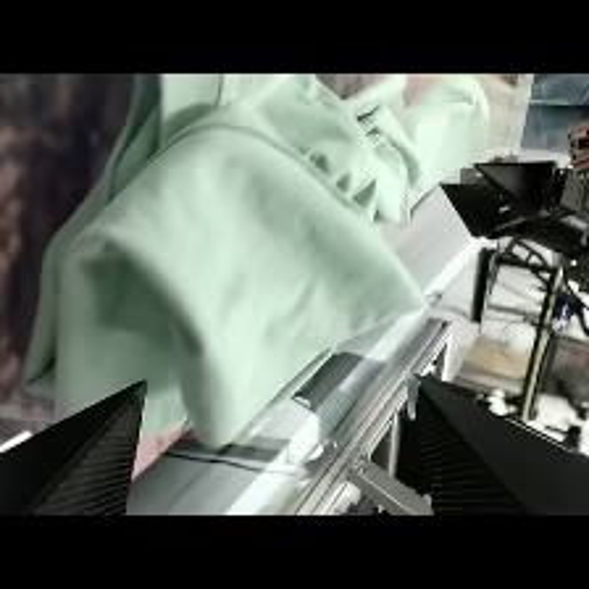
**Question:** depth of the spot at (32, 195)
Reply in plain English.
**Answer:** Estimated at 224 mm.

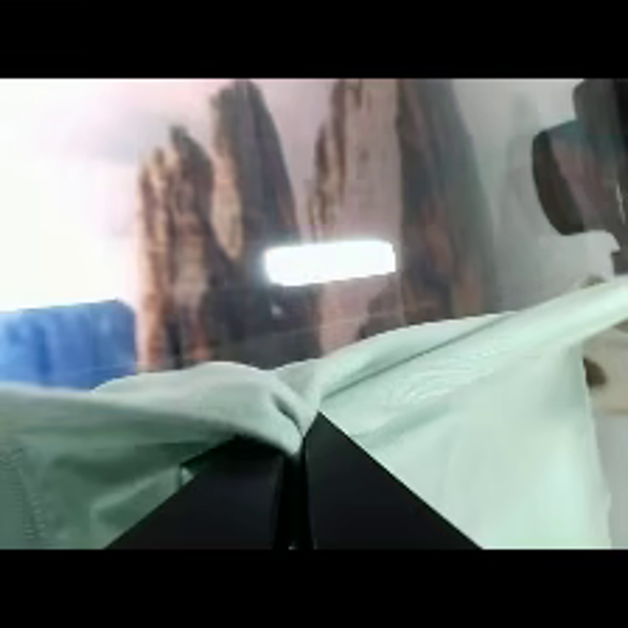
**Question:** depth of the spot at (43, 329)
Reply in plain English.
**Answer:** Estimated at 358 mm.

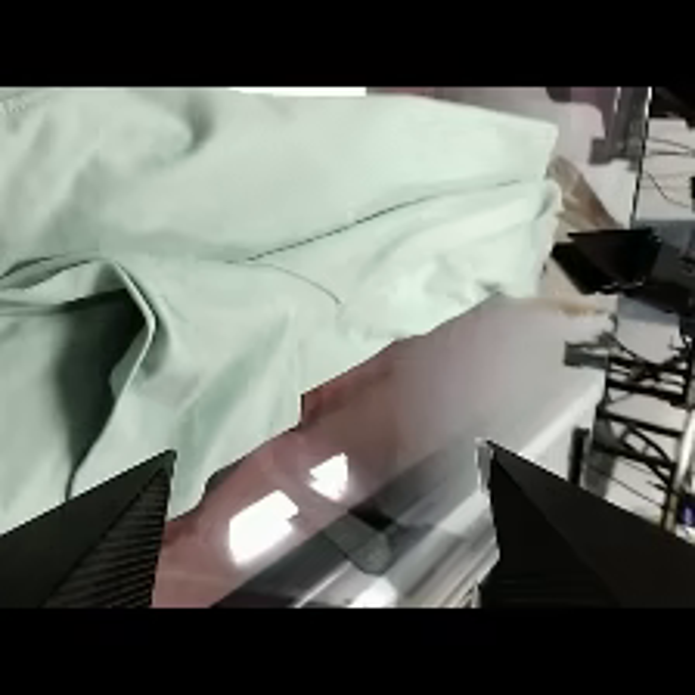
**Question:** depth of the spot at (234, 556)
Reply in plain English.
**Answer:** Estimated at 460 mm.

